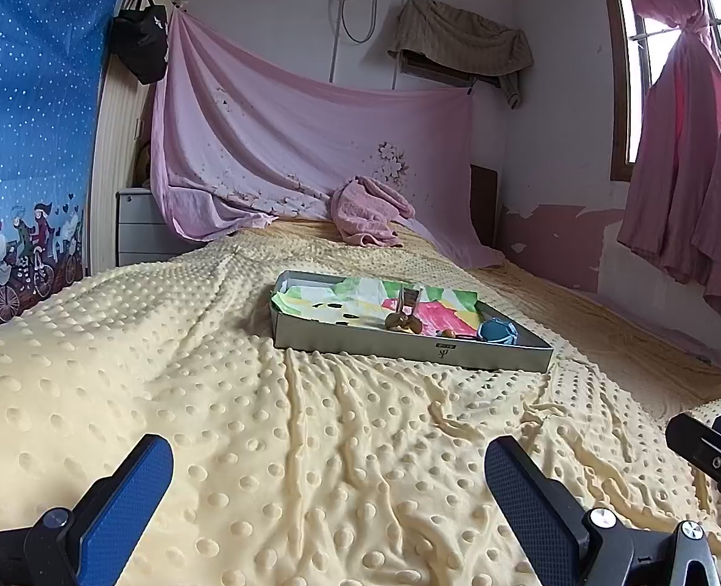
Of the point at x=272, y=235 and the point at x=413, y=21, the one farther from the camera is the point at x=413, y=21.
Measured from the camera, the point at x=127, y=243 is 1.37 m away.
The distance of the point at x=413, y=21 from the point at x=372, y=127 is about 0.70 m.
Checking the point at x=372, y=127 against the point at x=434, y=510, the farther from the camera turns out to be the point at x=372, y=127.
Between the point at x=108, y=307 and the point at x=142, y=434, the one lying at greater depth is the point at x=108, y=307.
Measured in 3D, the distance from the point at x=272, y=235 to the point at x=127, y=243 is 0.67 m.
